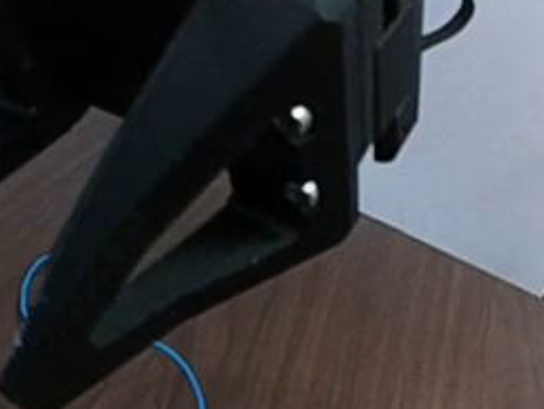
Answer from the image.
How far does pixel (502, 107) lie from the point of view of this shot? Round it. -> 22in
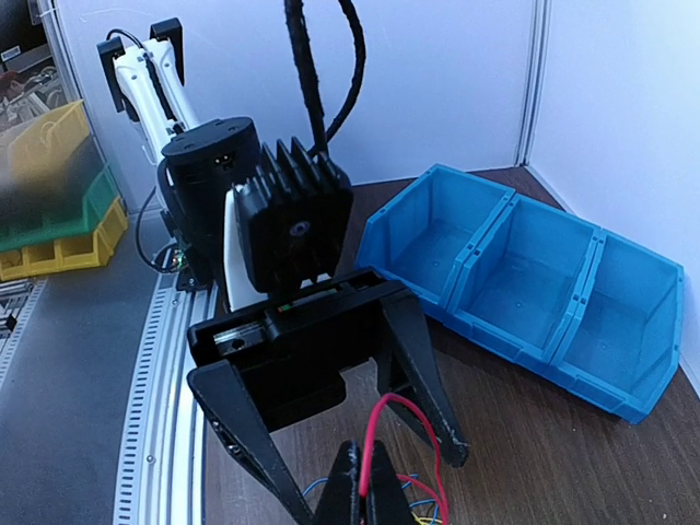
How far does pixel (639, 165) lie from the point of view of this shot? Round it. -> 20in
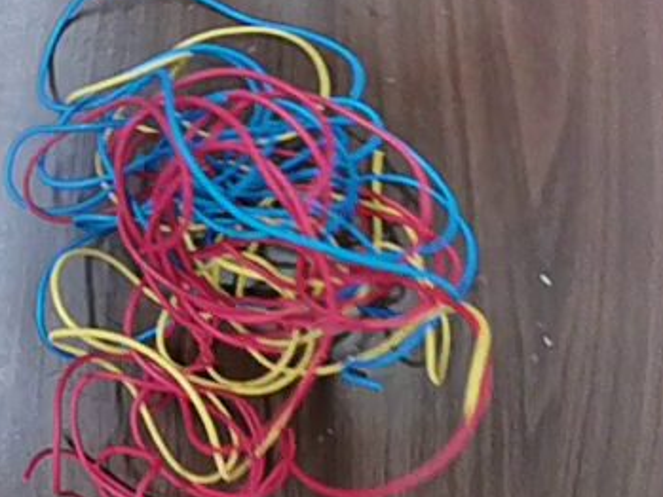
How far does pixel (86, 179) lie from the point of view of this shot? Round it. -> 7in
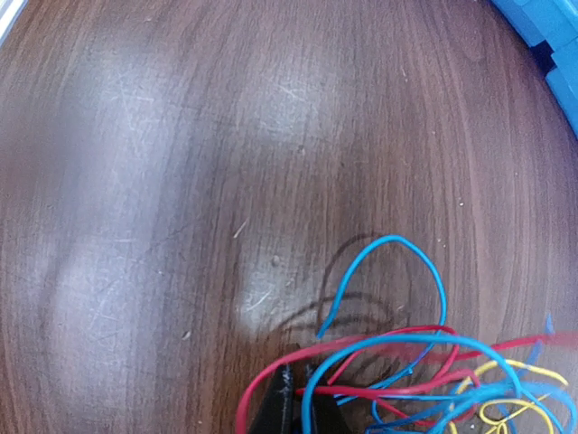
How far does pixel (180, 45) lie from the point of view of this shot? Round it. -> 4in
